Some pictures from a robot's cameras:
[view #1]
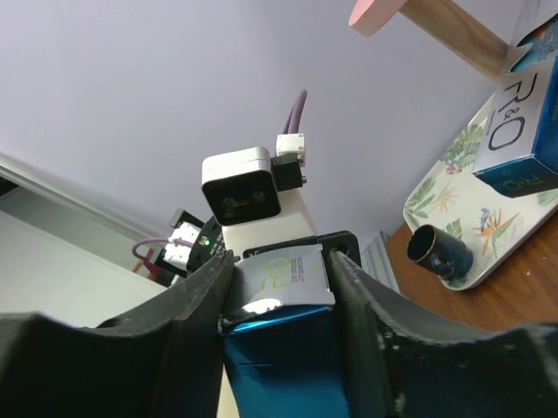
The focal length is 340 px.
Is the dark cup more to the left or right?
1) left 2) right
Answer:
2
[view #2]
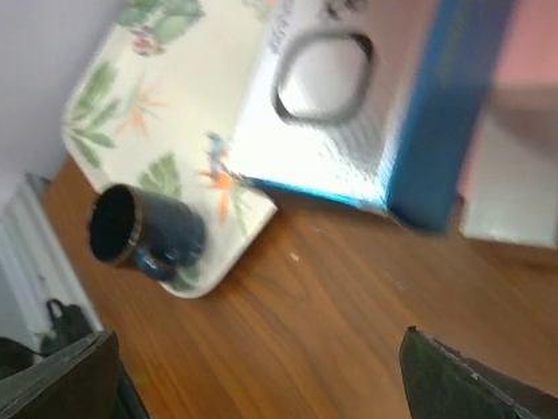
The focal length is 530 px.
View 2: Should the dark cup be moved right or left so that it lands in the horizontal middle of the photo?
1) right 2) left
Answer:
1
